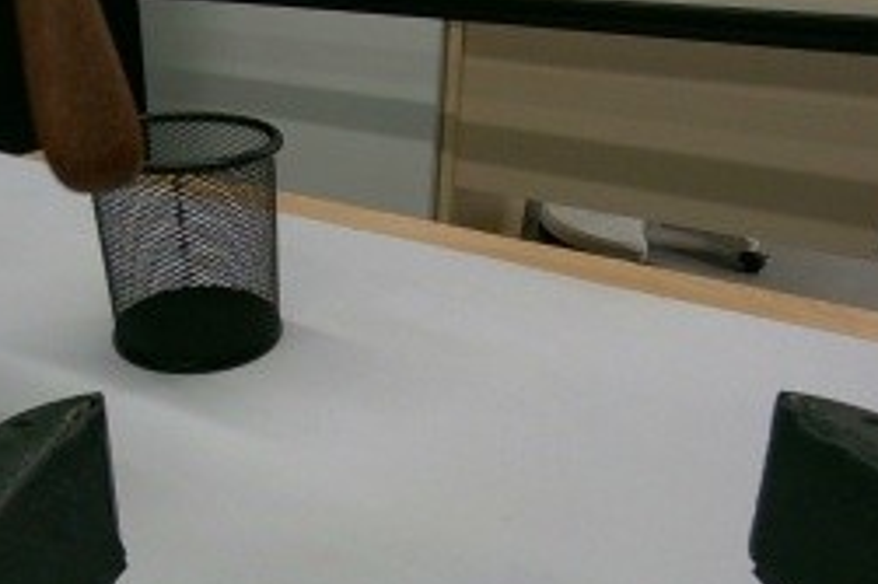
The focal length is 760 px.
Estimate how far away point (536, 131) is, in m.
1.470
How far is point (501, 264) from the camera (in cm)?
46.6
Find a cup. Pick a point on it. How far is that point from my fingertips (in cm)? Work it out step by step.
Where the fingertips would meet: at (429, 424), depth ≈ 11.2 cm
Cup: at (194, 239), depth ≈ 31.8 cm
Ahead = object depth − fingertip depth = 31.8 − 11.2 = 20.6 cm
Right of the fingertips ≈ -8.2 cm
Down from the fingertips ≈ -6.5 cm
Straight-line distance = √(ahead² + right² + down²) = √(20.6² + (-8.2)² + (-6.5)²) = 23.1 cm
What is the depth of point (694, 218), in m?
1.408
